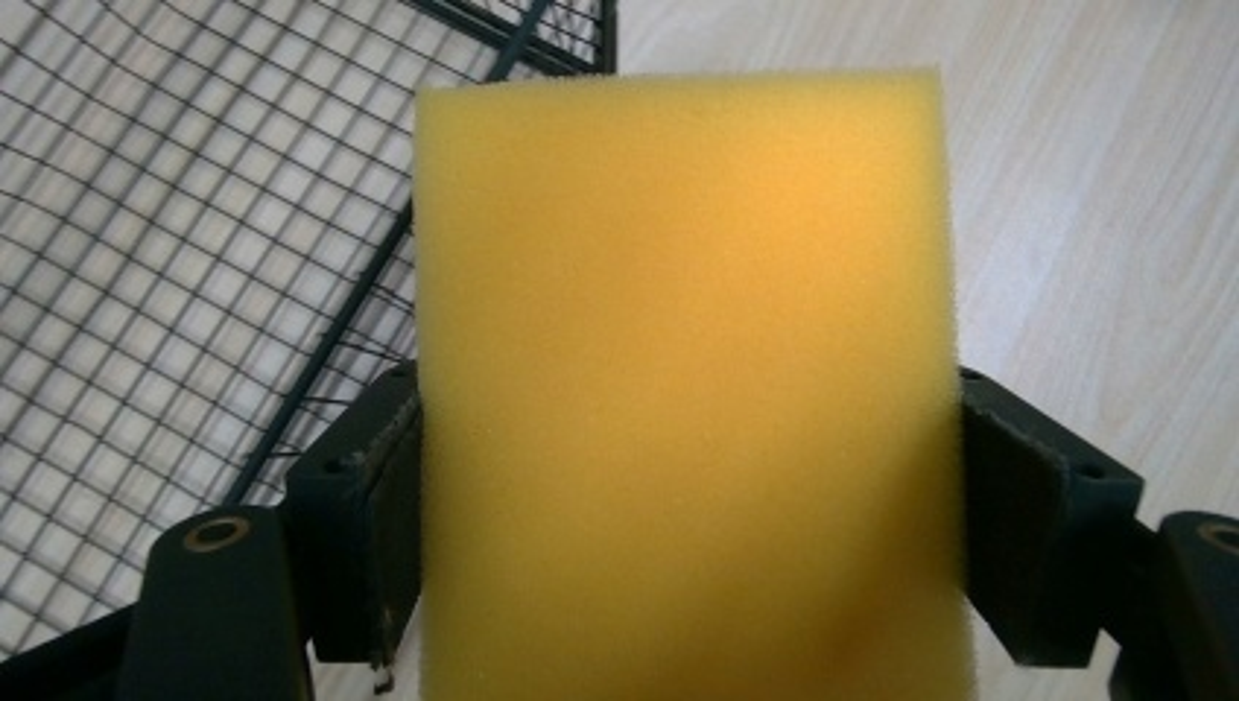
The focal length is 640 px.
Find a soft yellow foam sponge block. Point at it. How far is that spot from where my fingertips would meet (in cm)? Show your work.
Where the fingertips would meet: at (673, 393), depth ≈ 11.4 cm
Soft yellow foam sponge block: at (685, 331), depth ≈ 7.2 cm
Ahead = object depth - fingertip depth = 7.2 - 11.4 = -4.2 cm
Right of the fingertips ≈ -0.2 cm
Down from the fingertips ≈ -1.0 cm
Straight-line distance = sqrt(ahead^2 + right^2 + down^2) = sqrt((-4.2)^2 + (-0.2)^2 + (-1.0)^2) = 4.3 cm
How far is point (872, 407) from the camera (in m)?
0.072
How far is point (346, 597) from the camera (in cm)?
6.5
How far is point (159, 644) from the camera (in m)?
0.048
